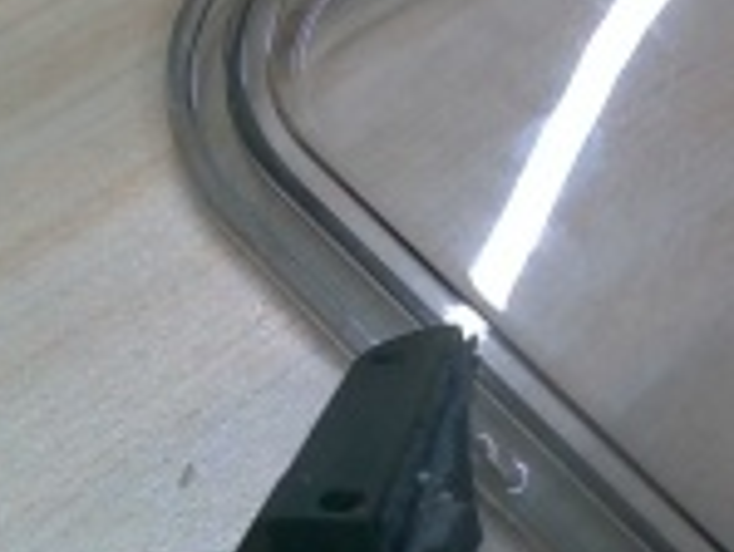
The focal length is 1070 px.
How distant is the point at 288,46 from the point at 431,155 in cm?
2.3

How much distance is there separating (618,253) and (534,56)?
3.1cm

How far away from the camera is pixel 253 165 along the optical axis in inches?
5.17

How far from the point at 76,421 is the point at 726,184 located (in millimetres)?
83

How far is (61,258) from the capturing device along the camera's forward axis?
0.406 ft

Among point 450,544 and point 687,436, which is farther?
point 687,436

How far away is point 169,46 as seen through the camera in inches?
5.46

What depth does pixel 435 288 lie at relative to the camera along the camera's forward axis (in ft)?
0.410

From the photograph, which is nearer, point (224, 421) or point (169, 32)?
point (224, 421)

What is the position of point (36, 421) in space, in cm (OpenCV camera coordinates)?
(-3.2, 1.5, 11.5)

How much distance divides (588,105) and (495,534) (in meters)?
0.059

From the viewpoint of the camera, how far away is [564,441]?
4.59 inches

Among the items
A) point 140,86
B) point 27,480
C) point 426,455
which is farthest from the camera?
point 140,86

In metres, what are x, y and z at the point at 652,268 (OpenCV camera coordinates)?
(0.035, -0.001, 0.128)

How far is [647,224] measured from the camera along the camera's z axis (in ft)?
0.431

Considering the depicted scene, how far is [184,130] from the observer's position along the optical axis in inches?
5.23

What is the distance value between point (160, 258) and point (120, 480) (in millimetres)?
25

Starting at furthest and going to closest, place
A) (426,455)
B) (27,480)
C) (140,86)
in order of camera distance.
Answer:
1. (140,86)
2. (27,480)
3. (426,455)

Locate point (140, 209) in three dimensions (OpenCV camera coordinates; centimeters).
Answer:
(-2.4, -0.7, 12.7)

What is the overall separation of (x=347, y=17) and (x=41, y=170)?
0.042 m

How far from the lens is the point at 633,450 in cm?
11.7

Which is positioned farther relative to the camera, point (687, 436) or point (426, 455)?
point (687, 436)

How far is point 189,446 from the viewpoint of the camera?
0.114 meters
